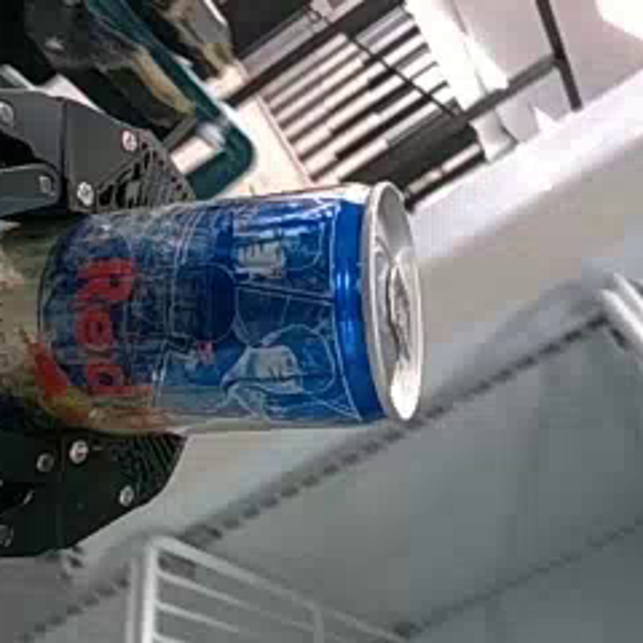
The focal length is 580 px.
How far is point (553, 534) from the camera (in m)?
0.48
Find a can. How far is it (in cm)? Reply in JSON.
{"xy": [212, 314], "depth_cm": 11.2}
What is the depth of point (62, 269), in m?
0.12
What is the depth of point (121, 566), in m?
0.35
